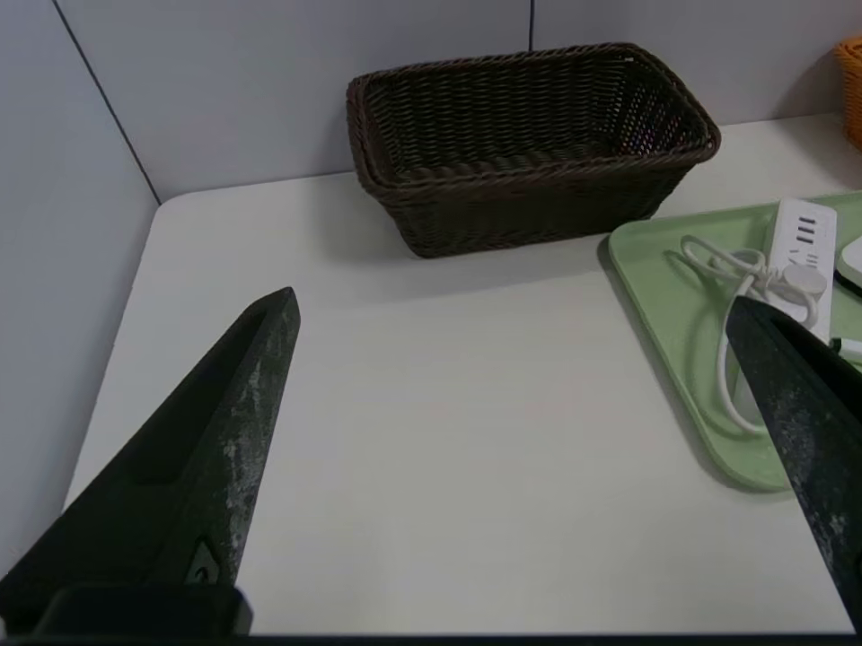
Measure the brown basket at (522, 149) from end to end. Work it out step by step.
Physical size: about 29.3 cm
Edge pixels: (356, 169), (713, 123)
Apparent size = sqrt((713 - 356)^2 + (169 - 123)^2) = 360 px
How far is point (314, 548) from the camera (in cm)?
35.5
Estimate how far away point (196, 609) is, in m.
0.058
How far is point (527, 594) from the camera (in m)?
0.331
